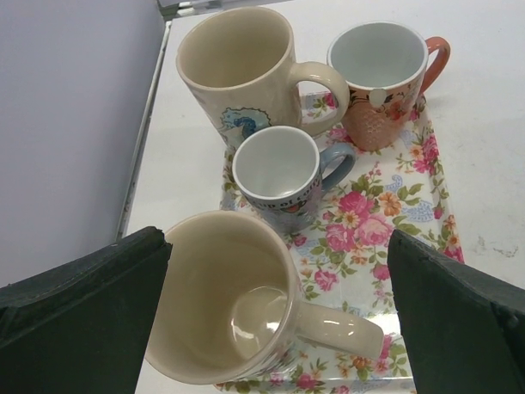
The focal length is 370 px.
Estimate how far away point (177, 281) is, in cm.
23.4
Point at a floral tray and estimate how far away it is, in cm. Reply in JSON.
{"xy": [391, 195], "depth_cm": 35.5}
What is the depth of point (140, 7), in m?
0.531
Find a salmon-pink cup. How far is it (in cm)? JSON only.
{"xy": [378, 53], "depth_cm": 33.7}
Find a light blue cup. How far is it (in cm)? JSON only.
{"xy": [279, 161], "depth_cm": 31.9}
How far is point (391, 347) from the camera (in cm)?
29.4
